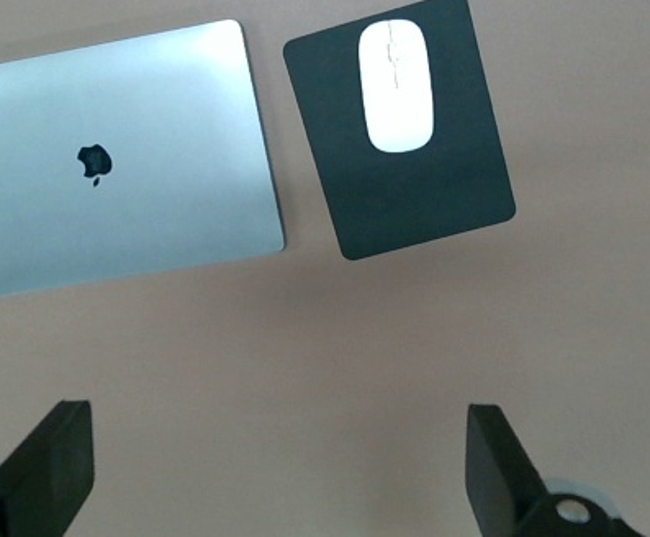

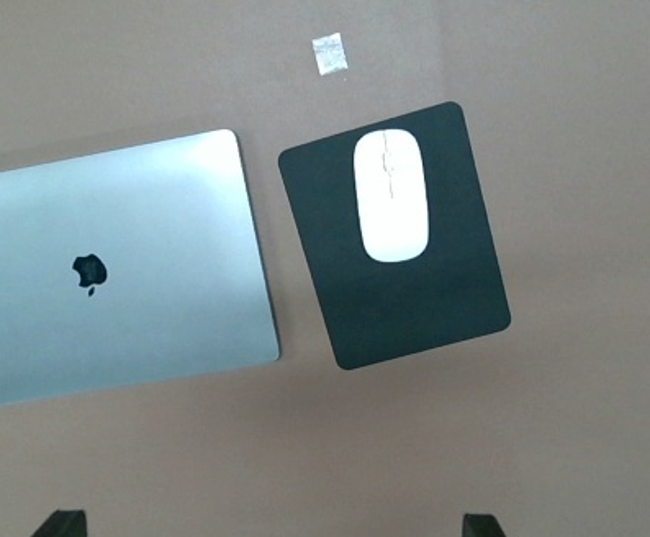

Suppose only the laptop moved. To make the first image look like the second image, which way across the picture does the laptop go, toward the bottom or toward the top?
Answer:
toward the bottom
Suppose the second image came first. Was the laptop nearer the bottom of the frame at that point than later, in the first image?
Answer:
yes
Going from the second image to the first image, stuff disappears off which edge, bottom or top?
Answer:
top
